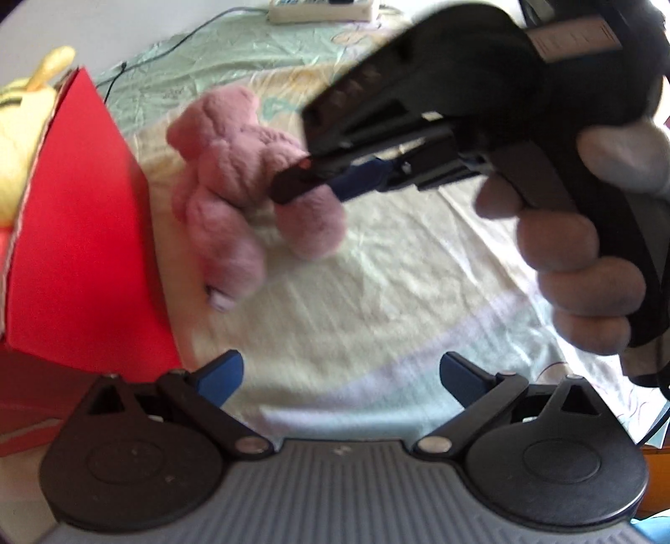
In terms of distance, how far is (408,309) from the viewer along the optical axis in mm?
184

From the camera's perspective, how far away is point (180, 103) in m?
0.270

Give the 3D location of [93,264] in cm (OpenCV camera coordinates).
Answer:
(-11.3, -0.6, 10.6)

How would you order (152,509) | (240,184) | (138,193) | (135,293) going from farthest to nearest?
(138,193) > (240,184) > (135,293) > (152,509)

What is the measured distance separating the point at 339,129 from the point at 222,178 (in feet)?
0.328

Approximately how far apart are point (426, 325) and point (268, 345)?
9.4 cm

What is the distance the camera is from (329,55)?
0.303 metres

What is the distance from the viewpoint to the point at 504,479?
4.5 cm

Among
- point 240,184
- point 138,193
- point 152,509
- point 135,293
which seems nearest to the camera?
point 152,509

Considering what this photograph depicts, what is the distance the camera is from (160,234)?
20.3 centimetres

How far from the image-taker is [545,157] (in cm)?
8.6

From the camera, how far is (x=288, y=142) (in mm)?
189

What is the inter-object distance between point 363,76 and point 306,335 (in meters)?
0.138

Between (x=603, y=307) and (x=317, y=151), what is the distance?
116 mm

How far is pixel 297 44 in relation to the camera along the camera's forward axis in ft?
1.042

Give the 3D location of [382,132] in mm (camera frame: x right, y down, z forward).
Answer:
(13, -52, 104)

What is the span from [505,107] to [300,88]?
0.829 feet

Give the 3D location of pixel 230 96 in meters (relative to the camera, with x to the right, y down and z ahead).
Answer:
(-0.082, -0.130, 0.185)

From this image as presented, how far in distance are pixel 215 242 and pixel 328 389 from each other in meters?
0.102

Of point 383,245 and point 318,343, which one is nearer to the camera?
point 318,343

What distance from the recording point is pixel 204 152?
0.579 feet

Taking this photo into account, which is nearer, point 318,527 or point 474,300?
point 318,527

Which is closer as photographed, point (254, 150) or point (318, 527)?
point (318, 527)
